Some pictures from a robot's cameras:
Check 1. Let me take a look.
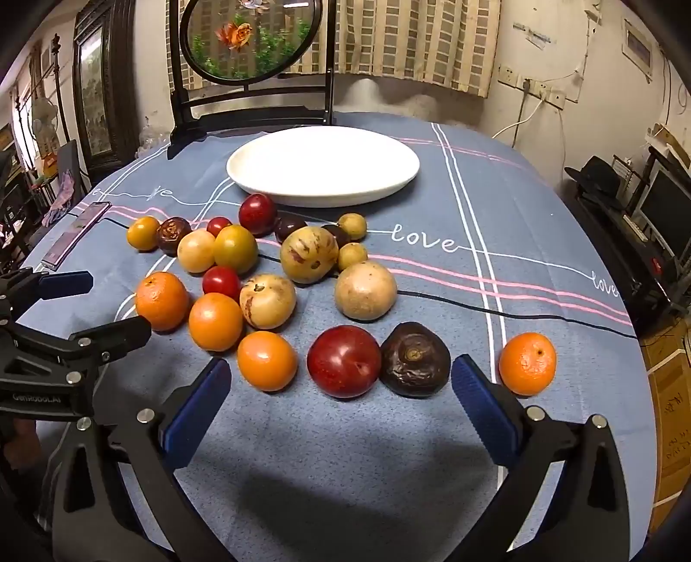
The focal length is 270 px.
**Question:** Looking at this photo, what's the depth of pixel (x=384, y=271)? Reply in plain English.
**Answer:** From the viewpoint of this photo, pixel (x=384, y=271) is 6.7 inches away.

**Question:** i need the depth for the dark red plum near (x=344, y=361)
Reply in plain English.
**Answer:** The distance from the camera to the dark red plum near (x=344, y=361) is 5.0 inches.

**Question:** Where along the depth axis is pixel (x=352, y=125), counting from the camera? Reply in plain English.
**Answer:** Judging by eye, pixel (x=352, y=125) is 18.2 inches from the camera.

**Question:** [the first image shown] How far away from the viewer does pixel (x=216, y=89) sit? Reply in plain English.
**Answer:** Pixel (x=216, y=89) has a depth from the camera of 35.3 inches.

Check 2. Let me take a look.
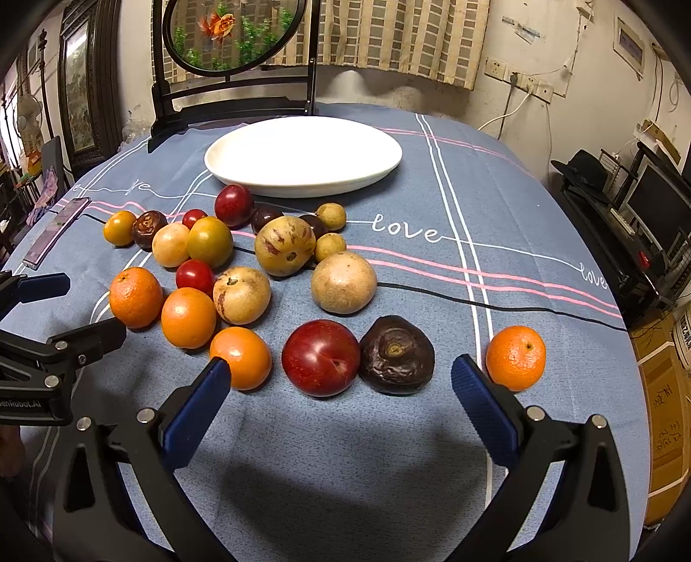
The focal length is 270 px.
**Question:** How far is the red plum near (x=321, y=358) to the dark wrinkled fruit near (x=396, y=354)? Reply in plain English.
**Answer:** The distance from the red plum near (x=321, y=358) to the dark wrinkled fruit near (x=396, y=354) is 1.7 inches.

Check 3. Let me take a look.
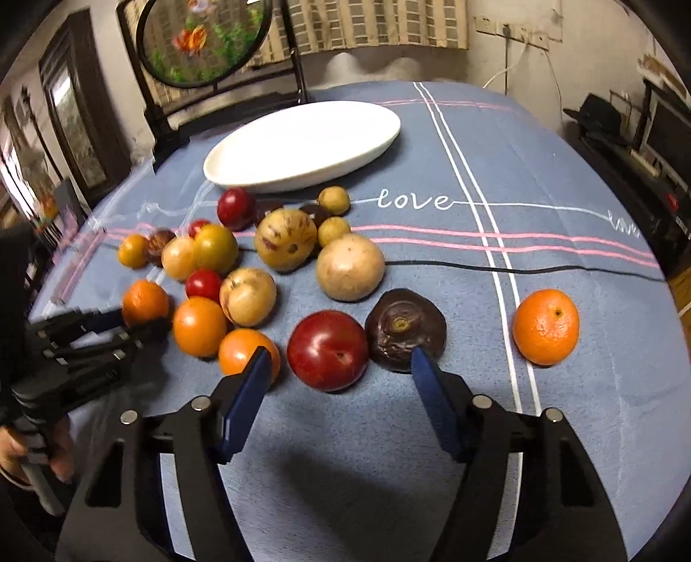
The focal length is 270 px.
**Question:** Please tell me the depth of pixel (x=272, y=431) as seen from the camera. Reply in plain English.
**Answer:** The camera sees pixel (x=272, y=431) at a depth of 5.0 inches.

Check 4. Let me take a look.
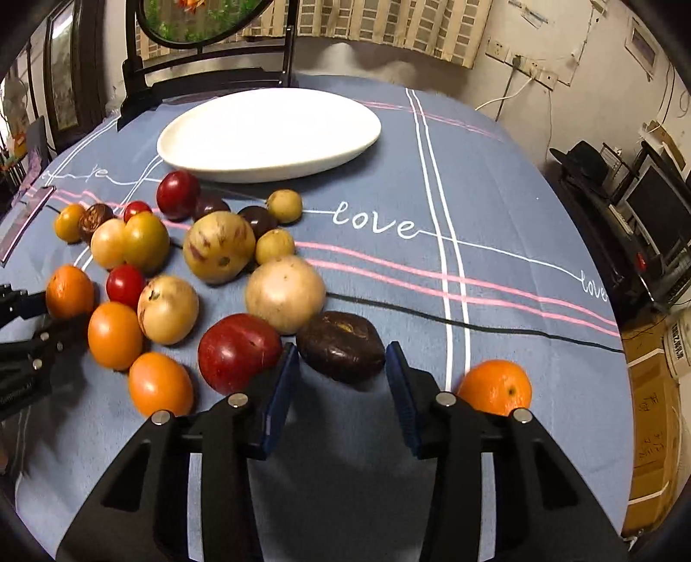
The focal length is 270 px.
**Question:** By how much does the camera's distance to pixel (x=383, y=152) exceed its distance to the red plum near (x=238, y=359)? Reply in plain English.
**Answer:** Along the optical axis, pixel (x=383, y=152) lies beyond the red plum near (x=238, y=359) by 6.6 inches.

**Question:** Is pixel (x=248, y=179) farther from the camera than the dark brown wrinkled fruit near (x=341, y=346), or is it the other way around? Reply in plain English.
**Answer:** Between pixel (x=248, y=179) and the dark brown wrinkled fruit near (x=341, y=346), the one lying at greater depth is pixel (x=248, y=179).

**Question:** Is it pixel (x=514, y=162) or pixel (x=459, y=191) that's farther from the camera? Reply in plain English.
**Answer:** For pixel (x=514, y=162) versus pixel (x=459, y=191), the deeper object is pixel (x=514, y=162).

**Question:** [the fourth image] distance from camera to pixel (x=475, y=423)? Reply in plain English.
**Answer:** Along the camera's viewing axis, pixel (x=475, y=423) is 2.5 inches out.

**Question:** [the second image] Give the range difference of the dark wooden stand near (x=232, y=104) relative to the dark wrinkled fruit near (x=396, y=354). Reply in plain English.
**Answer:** The dark wooden stand near (x=232, y=104) is farther from the camera than the dark wrinkled fruit near (x=396, y=354) by 10.8 inches.

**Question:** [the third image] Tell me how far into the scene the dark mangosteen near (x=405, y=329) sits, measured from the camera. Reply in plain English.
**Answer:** The camera sees the dark mangosteen near (x=405, y=329) at a depth of 5.1 inches.

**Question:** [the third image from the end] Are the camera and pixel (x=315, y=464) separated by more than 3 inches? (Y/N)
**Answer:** Y

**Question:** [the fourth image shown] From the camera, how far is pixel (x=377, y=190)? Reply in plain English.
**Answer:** The distance between the camera and pixel (x=377, y=190) comes out to 8.8 inches.

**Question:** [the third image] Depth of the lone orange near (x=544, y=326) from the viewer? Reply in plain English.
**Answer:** The image puts the lone orange near (x=544, y=326) at a depth of 4.3 inches.

